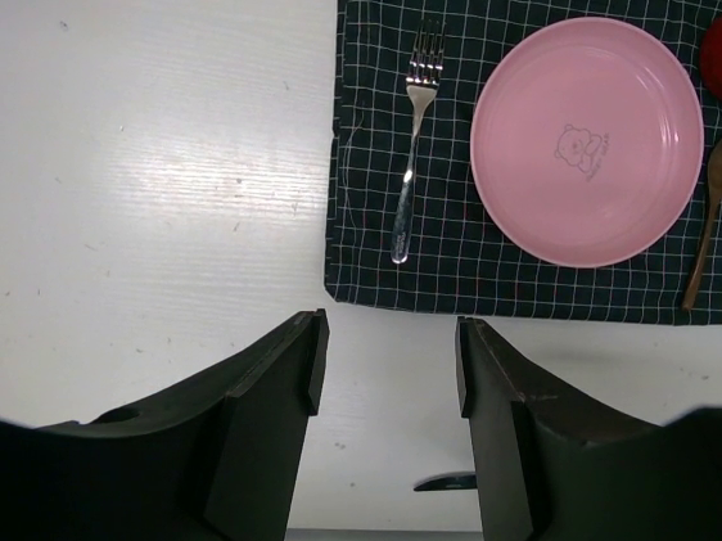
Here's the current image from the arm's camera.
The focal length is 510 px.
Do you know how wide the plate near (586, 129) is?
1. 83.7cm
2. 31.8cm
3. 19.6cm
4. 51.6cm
3

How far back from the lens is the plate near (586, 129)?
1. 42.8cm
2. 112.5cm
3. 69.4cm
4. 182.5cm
1

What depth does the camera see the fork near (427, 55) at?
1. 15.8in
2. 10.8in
1

